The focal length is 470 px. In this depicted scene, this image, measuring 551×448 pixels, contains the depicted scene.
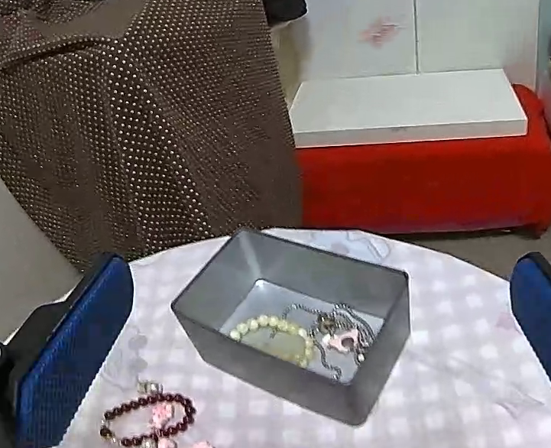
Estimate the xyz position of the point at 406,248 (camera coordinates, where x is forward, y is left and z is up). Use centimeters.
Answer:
(40.9, -11.5, -2.4)

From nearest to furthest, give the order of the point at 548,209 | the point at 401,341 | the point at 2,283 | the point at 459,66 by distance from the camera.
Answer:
the point at 401,341 → the point at 2,283 → the point at 548,209 → the point at 459,66

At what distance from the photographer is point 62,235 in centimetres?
101.5

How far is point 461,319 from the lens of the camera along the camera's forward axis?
342mm

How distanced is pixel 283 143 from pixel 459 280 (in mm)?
775

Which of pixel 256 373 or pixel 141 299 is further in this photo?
pixel 141 299

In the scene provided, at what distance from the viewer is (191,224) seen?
787 mm

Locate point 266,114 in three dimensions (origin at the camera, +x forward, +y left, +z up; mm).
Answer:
(1020, 21, 240)

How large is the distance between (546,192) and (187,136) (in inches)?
36.38

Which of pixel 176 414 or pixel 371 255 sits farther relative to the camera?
pixel 371 255

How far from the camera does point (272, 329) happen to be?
37.1cm

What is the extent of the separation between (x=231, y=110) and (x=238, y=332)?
603 millimetres

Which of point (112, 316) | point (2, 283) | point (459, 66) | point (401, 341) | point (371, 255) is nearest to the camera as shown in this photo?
point (112, 316)

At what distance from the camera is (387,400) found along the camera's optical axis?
31.1cm

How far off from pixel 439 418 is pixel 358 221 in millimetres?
1019

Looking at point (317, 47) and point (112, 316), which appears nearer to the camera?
point (112, 316)

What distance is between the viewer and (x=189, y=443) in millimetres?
315

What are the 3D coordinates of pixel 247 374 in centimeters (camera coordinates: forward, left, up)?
(33.0, 2.1, -10.9)

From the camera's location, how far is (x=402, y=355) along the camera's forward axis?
0.334 meters

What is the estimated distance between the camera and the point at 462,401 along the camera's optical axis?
0.961 feet

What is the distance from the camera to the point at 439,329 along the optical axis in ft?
1.125

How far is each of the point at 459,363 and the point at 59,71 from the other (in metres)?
0.701

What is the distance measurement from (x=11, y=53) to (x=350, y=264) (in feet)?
2.371
